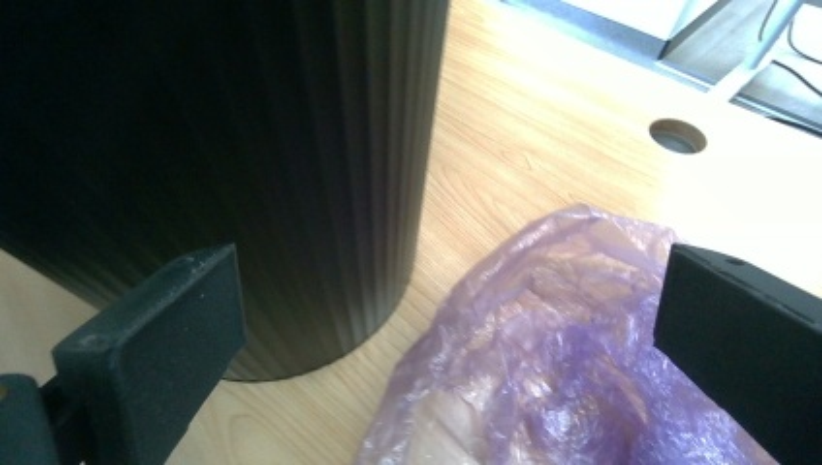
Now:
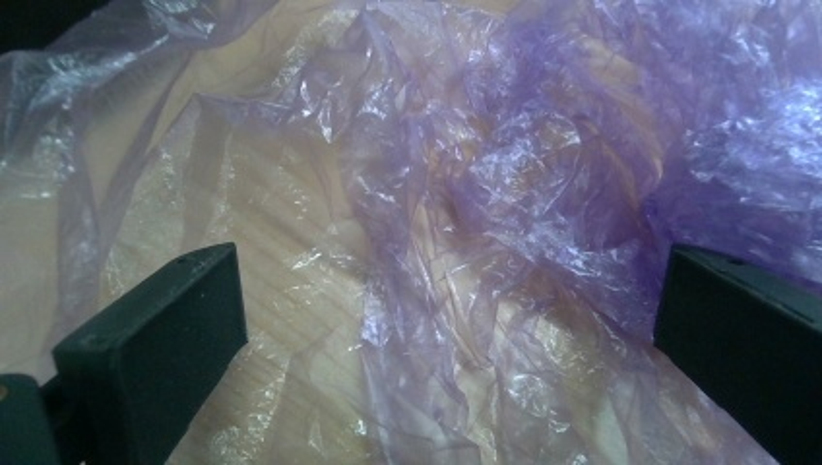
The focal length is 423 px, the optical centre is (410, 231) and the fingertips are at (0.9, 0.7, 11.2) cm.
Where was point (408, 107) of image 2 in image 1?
[510, 365]
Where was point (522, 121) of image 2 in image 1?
[570, 393]
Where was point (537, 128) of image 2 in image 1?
[577, 399]
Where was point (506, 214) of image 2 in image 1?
[557, 447]
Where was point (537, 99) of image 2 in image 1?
[579, 383]
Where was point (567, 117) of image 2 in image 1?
[593, 397]
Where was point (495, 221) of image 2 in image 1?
[552, 449]
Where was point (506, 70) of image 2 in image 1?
[565, 351]
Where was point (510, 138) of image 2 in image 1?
[563, 404]
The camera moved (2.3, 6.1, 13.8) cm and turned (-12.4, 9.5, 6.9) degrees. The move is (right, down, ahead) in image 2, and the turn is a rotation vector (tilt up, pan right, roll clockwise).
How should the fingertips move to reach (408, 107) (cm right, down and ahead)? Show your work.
Same point in image 1: (510, 365)
Lens distortion: small
Corrected for the turn = (510, 365) rotated by (12.4, -9.5, -6.9) degrees = (444, 259)
Parallax in y = 259 − 107 = 152 px
Pixels from centre = 259 − 231 = 28 px
Depth = (focal length × move down − pixels from centre × move ahead) ÷ parallax = (423 × 6.1 − 28 × 13.8) ÷ 152 = (2580.3 − 386.4) ÷ 152 = 2193.9 ÷ 152 = 14.4 cm
Right of the camera = (x − centre x) × depth ÷ focal length = (408 − 410) × 14.4 ÷ 423 = -0.1 cm
Down from the camera = (y − centre y) × depth ÷ focal length = (107 − 231) × 14.4 ÷ 423 = -4.2 cm
From the fingertips = (right, down, depth) − fingertips = (-0.1, -4.2, 14.4) − (0.9, 0.7, 11.2) = (-1.0, -4.9, 3.2) cm
Between the fingers? no
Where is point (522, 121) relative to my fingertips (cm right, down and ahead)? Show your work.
Same point in image 1: (570, 393)
Lens distortion: small
Corrected for the turn = (570, 393) rotated by (12.4, -9.5, -6.9) degrees = (499, 276)
Parallax in y = 276 − 121 = 155 px
Pixels from centre = 276 − 231 = 45 px
Depth = (focal length × move down − pixels from centre × move ahead) ÷ parallax = (423 × 6.1 − 45 × 13.8) ÷ 155 = (2580.3 − 621) ÷ 155 = 1959.3 ÷ 155 = 12.6 cm
Right of the camera = (x − centre x) × depth ÷ focal length = (522 − 410) × 12.6 ÷ 423 = 3.3 cm
Down from the camera = (y − centre y) × depth ÷ focal length = (121 − 231) × 12.6 ÷ 423 = -3.3 cm
From the fingertips = (right, down, depth) − fingertips = (3.3, -3.3, 12.6) − (0.9, 0.7, 11.2) = (2.4, -4.0, 1.4) cm
Between the fingers? no
